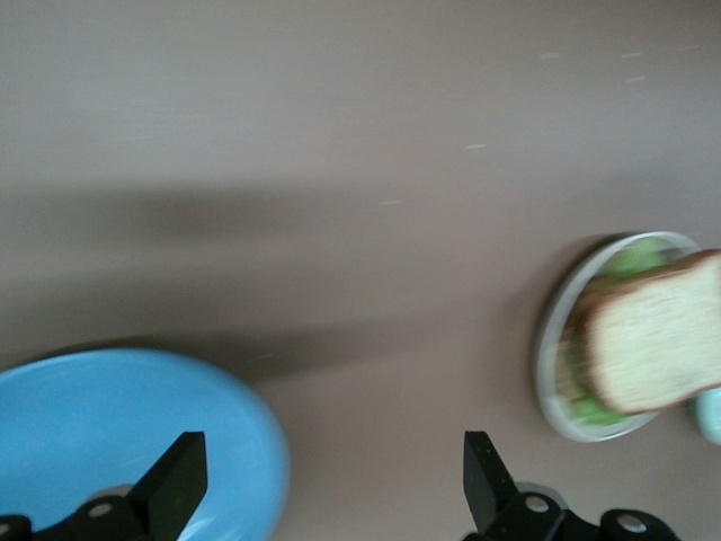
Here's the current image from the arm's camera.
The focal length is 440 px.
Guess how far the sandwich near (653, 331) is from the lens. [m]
Approximately 0.35 m.
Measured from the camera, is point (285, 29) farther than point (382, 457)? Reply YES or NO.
NO.
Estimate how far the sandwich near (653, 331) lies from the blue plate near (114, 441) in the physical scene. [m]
Approximately 0.40 m.
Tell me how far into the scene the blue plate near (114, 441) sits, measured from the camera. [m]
Approximately 0.26 m.
